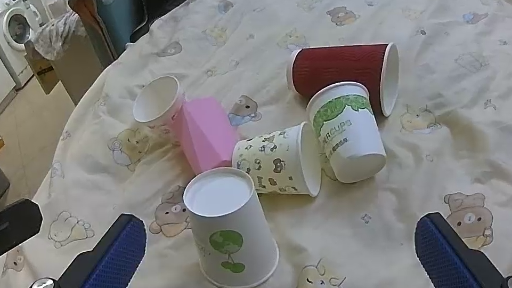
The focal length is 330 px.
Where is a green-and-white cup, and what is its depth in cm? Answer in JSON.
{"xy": [349, 132], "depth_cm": 29.9}
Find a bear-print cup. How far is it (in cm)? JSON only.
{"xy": [279, 157], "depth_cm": 28.3}
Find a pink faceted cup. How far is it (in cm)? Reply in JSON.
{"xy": [204, 138], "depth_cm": 33.0}
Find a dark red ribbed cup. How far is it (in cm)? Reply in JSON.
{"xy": [343, 75], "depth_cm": 36.0}
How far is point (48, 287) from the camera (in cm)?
6.2
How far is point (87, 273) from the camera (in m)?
0.071
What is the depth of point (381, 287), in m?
0.222
